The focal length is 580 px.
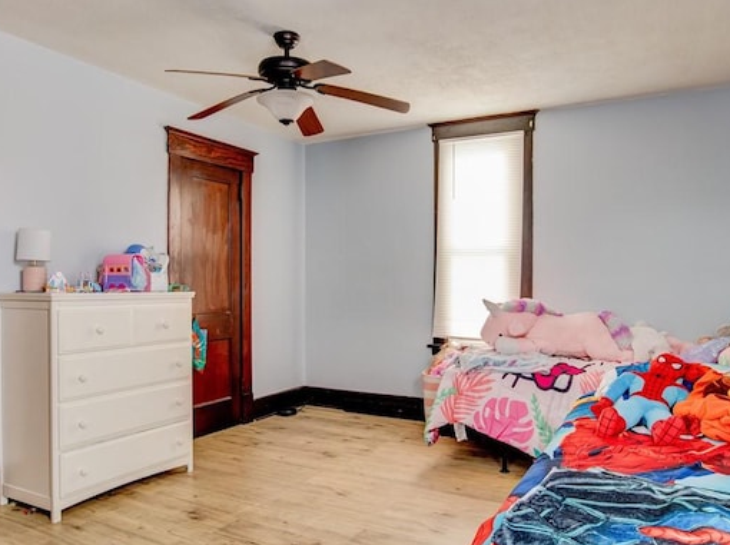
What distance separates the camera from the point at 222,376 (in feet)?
15.4

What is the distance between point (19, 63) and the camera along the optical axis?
3.28 meters

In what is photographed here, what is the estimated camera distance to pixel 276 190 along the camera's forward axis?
5345 mm

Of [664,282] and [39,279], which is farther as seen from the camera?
[664,282]

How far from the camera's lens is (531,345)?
13.4 feet

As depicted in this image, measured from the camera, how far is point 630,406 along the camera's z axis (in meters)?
2.29

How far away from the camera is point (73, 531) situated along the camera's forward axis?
8.95 feet

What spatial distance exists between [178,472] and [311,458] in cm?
86

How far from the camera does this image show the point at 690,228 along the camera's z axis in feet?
13.4

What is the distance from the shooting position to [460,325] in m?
4.90

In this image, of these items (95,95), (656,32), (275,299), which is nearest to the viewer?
(656,32)

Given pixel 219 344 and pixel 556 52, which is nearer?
pixel 556 52

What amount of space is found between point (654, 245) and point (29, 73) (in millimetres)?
4189

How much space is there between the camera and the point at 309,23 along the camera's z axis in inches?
119

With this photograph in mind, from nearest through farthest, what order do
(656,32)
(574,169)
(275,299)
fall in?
(656,32) < (574,169) < (275,299)

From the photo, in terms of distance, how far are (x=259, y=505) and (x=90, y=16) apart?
267cm

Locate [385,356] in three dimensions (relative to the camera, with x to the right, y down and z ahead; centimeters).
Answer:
(19, 78, 526)

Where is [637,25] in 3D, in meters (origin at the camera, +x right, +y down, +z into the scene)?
(1.41, -1.28, 3.03)

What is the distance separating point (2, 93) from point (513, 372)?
334 centimetres

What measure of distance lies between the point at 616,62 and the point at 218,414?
149 inches

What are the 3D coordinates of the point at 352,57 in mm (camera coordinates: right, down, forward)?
(-72, -1275, 3495)

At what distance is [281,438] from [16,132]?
2671 millimetres

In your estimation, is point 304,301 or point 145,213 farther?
point 304,301
